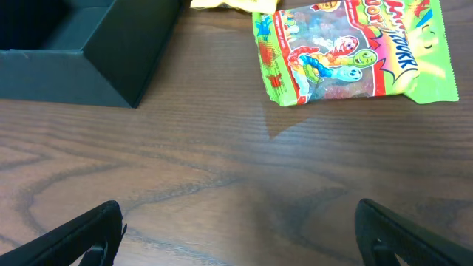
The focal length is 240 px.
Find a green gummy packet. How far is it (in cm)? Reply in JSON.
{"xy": [355, 52], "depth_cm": 20.8}
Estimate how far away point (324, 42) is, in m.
0.223
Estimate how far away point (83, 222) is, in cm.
7.4
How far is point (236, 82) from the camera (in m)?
0.246
